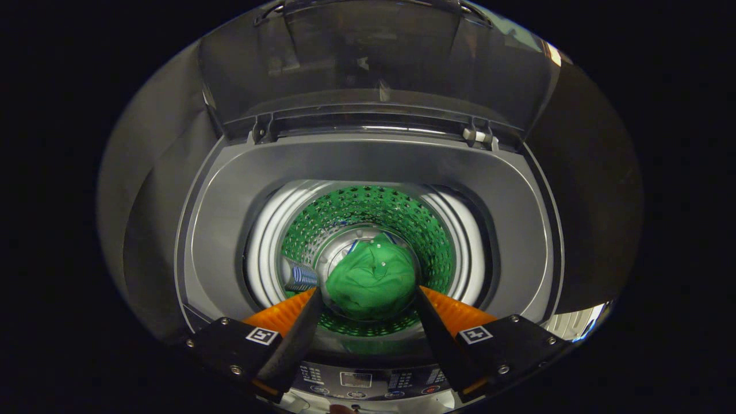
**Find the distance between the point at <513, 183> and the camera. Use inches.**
5.8 inches

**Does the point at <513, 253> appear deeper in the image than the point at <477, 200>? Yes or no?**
No

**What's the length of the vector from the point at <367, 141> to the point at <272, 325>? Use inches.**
6.7 inches

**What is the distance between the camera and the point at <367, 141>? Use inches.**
5.8 inches

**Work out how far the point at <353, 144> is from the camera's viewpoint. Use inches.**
5.9 inches

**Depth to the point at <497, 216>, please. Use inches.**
6.8 inches

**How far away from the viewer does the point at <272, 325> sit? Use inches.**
3.2 inches

